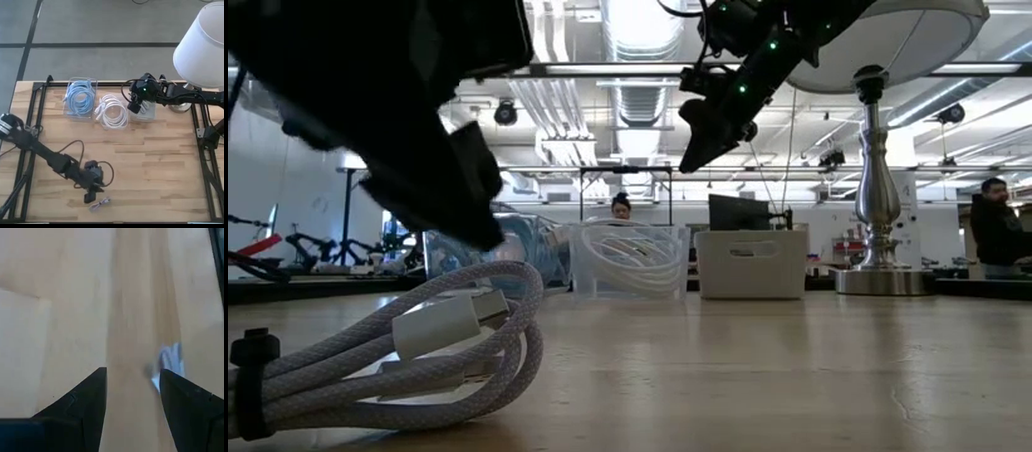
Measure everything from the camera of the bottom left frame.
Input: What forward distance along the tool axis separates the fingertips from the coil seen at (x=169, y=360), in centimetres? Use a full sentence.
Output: In the pointing direction, the distance still to close between the jaws and the coil seen at (x=169, y=360) is 7.7 cm.
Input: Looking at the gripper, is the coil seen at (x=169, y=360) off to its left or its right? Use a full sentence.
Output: Relative to the end effector, the coil seen at (x=169, y=360) falls on the right.
